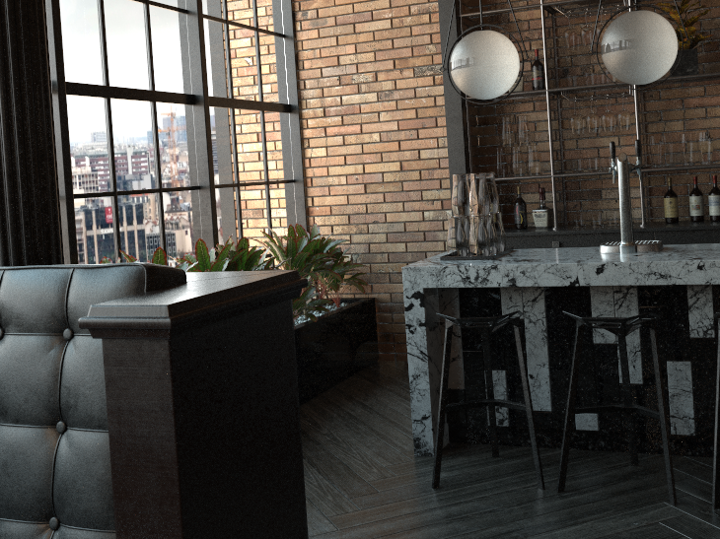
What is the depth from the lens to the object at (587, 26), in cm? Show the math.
Opposite edges: (588, 6), (585, 46)
Real size parallel to the image plane ≈ 26.6 cm
Size in the image = √((588 − 585)² + (46 − 6)²) = 40 px
Focal length ≈ 870 px
Distance = focal length × real size ÷ size in the image = 870 × 26.6 ÷ 40 = 578.5 cm
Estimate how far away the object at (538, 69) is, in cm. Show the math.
Opposite edges: (536, 49), (539, 90)
Real size parallel to the image plane ≈ 28.4 cm
Size in the image = √((539 − 536)² + (90 − 49)²) = 41 px
Distance = focal length × real size ÷ size in the image = 870 × 28.4 ÷ 41 = 602.6 cm
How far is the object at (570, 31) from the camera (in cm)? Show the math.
Opposite edges: (569, 13), (569, 49)
Real size parallel to the image plane ≈ 23.6 cm
Size in the image = 49 − 13 = 36 px
Distance = focal length × real size ÷ size in the image = 870 × 23.6 ÷ 36 = 570.3 cm
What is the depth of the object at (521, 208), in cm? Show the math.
Opposite edges: (518, 186), (521, 230)
Real size parallel to the image plane ≈ 30.1 cm
Size in the image = √((521 − 518)² + (230 − 186)²) = 44 px
Distance = focal length × real size ÷ size in the image = 870 × 30.1 ÷ 44 = 595.2 cm
